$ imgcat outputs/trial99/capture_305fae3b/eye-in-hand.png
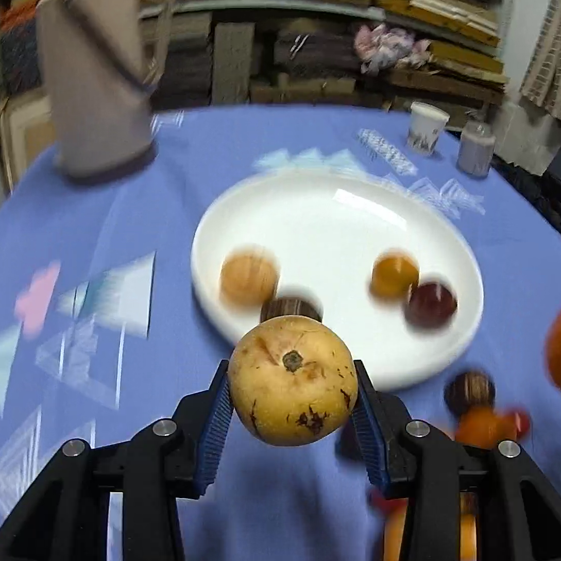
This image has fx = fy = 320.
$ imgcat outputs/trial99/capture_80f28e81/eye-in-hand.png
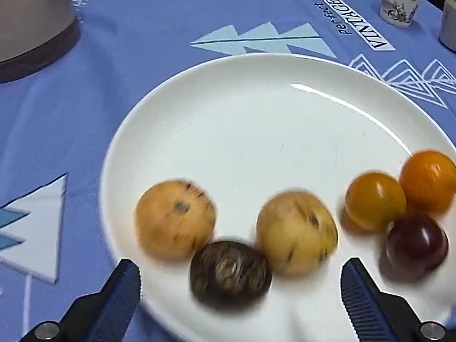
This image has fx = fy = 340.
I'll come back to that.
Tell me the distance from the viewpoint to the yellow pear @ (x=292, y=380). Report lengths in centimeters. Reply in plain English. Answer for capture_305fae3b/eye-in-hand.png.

The distance between the lens and the yellow pear @ (x=292, y=380) is 9.0 centimeters.

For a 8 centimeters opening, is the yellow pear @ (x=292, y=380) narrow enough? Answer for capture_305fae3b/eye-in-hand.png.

yes

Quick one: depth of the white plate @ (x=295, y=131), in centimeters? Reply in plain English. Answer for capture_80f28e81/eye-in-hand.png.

The scene depth at the white plate @ (x=295, y=131) is 26.8 centimeters.

